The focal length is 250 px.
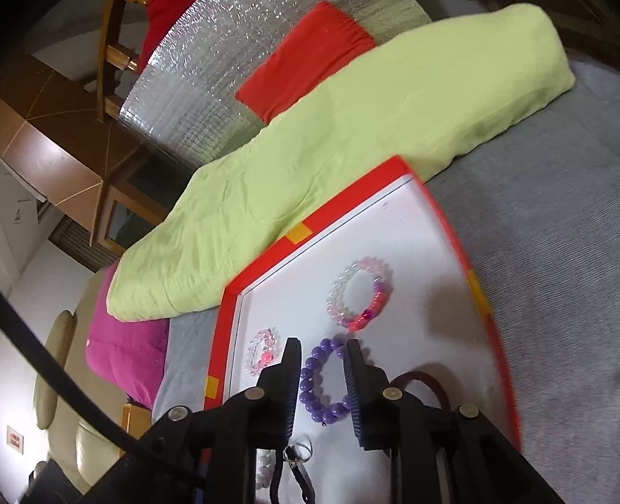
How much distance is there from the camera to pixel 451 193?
0.18m

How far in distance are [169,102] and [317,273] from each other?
857 mm

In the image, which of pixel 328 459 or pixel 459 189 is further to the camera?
pixel 459 189

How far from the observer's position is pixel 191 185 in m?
0.60

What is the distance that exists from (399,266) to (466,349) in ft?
0.25

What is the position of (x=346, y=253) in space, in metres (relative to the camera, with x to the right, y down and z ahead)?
(0.031, 0.001, 0.217)

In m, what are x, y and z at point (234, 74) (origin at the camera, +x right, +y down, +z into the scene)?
(-0.237, -0.562, 0.627)

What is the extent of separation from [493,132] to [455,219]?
3.96 inches

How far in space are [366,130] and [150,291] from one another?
0.41m

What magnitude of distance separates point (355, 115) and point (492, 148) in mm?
137

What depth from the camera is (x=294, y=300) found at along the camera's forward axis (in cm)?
23.8

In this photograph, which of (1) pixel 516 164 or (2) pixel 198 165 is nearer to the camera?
(1) pixel 516 164

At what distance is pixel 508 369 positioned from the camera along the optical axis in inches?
2.71

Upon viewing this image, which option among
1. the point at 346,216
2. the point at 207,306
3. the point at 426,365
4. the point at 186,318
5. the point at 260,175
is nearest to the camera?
the point at 426,365

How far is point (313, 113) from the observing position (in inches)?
10.78

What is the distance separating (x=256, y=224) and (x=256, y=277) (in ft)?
0.22

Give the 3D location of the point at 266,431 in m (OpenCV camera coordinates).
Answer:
(-0.014, 0.055, 0.063)

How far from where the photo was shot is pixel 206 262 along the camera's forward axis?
1.087 feet

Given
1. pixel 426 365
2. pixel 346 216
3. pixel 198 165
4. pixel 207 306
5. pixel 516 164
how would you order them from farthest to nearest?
1. pixel 198 165
2. pixel 207 306
3. pixel 346 216
4. pixel 516 164
5. pixel 426 365

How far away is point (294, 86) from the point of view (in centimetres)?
58.7

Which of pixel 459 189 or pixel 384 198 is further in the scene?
pixel 384 198

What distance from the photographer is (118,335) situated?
18.39 inches

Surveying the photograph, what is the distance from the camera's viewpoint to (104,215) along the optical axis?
29.88 inches
